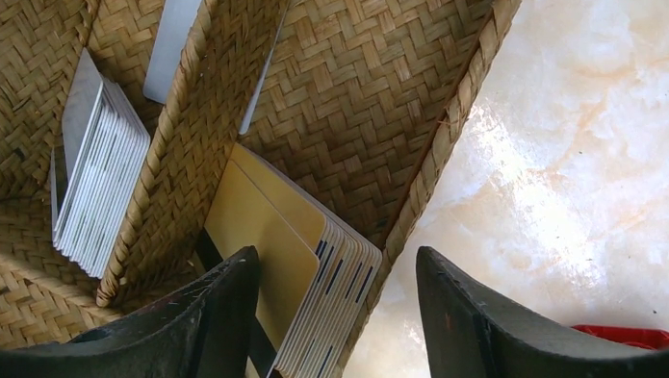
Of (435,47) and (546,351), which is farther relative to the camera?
(435,47)

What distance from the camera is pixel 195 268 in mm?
196

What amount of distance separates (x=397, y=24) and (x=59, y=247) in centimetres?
15.4

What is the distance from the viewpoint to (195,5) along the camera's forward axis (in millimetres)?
185

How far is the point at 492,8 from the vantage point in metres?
0.113

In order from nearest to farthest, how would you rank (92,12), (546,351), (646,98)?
(546,351)
(646,98)
(92,12)

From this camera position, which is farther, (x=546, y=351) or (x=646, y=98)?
(x=646, y=98)

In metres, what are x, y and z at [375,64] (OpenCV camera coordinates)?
(0.018, -0.053, 0.179)

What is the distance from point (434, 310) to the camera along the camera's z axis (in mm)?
118

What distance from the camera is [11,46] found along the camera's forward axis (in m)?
0.166

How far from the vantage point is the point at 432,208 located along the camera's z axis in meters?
0.183

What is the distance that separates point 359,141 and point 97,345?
0.445 ft

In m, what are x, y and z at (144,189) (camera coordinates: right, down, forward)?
(-0.062, 0.000, 0.137)

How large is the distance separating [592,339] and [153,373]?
0.075m

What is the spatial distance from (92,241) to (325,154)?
0.096m

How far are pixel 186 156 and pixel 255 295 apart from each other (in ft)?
0.189

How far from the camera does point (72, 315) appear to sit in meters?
0.222

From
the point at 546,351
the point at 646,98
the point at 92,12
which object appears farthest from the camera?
the point at 92,12

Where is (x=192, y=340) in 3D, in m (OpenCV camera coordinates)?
(-0.028, 0.029, 0.081)

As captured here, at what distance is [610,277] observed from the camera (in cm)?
17.3

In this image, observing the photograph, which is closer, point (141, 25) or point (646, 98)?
point (646, 98)

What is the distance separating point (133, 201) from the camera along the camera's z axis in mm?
137

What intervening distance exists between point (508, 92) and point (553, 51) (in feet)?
0.077
